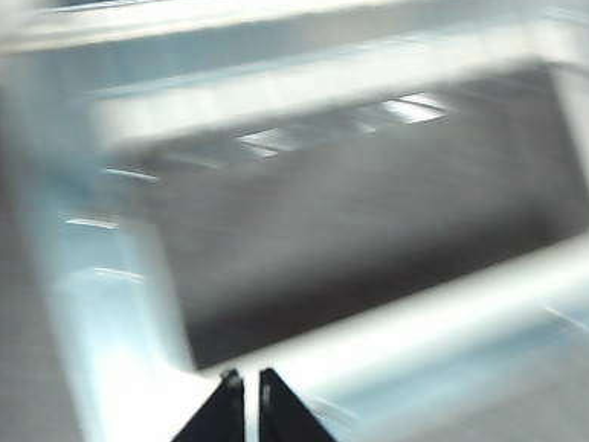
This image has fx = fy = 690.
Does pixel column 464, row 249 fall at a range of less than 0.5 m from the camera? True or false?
True.
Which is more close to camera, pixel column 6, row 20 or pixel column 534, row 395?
Pixel column 6, row 20.
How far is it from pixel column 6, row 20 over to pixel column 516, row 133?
Roughly 0.269 m.
